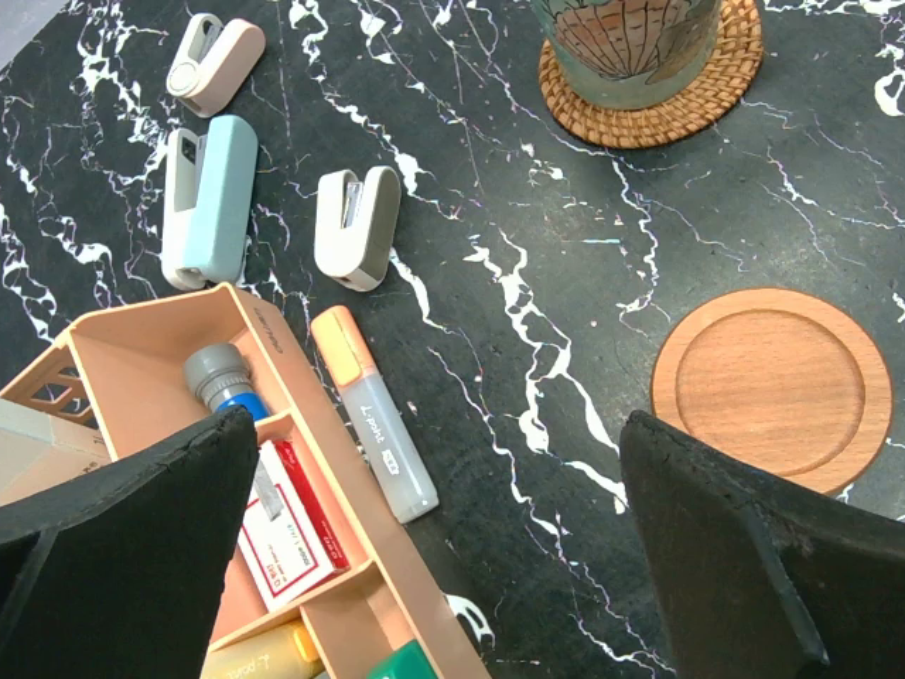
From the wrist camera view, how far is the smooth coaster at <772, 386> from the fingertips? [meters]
0.169 m from the fingertips.
